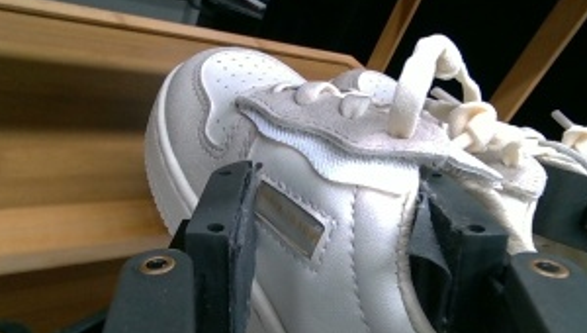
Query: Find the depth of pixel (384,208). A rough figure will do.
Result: I'd estimate 4 inches.
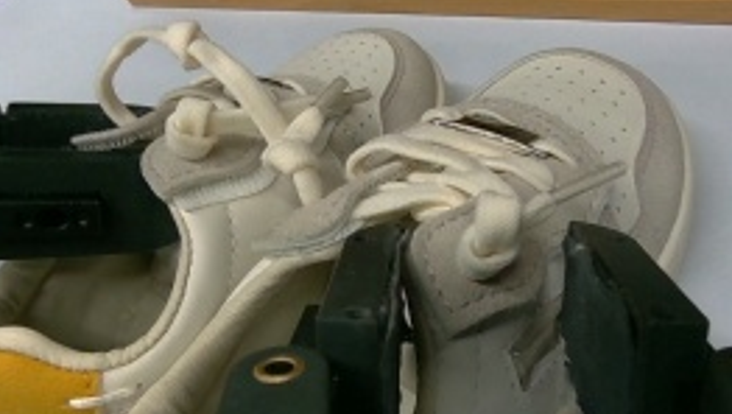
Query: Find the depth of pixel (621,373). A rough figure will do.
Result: I'd estimate 3 inches.
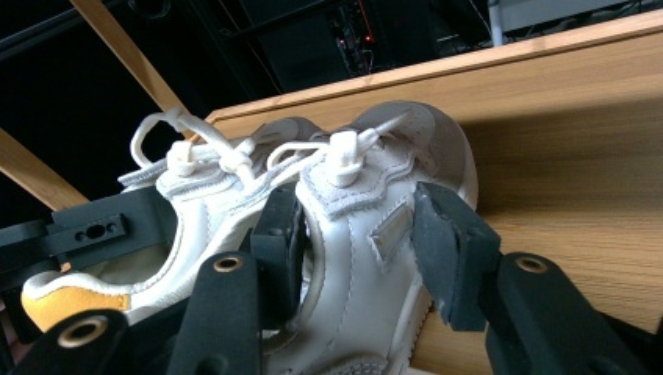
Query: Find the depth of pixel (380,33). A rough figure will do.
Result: I'd estimate 79 inches.
